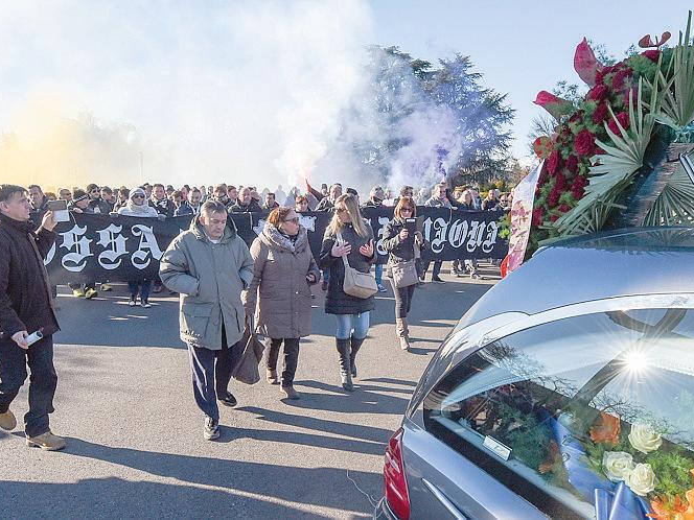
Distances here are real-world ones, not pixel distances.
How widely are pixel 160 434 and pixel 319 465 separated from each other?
1.34 metres

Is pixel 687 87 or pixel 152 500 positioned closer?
pixel 687 87

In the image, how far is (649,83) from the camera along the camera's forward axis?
2399 mm

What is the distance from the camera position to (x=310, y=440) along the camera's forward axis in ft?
13.9

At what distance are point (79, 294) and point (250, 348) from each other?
20.1 ft

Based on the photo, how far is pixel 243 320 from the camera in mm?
4443

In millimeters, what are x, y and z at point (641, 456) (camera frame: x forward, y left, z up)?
(1461, -782, -524)

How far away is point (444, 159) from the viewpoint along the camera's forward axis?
44.3 meters

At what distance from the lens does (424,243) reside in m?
6.97

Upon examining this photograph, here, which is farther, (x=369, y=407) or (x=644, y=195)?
(x=369, y=407)

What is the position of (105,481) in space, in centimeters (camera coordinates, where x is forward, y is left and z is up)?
(356, 162, -149)

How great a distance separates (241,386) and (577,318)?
427 cm

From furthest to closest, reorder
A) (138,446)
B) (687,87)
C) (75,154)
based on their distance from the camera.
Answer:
(75,154) > (138,446) > (687,87)

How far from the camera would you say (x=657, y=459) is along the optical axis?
143 cm

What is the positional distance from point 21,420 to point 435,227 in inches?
328

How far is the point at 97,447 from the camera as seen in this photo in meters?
4.01

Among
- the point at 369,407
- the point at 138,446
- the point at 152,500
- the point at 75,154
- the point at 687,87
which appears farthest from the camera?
the point at 75,154

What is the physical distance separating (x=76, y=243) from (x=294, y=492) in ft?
21.3

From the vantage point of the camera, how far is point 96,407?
4.70 meters

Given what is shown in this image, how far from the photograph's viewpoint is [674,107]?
2.26 metres

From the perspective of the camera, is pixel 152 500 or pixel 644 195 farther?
pixel 152 500

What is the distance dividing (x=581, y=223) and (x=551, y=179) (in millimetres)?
378

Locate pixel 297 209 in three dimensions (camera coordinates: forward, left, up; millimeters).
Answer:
(10497, 971, 990)
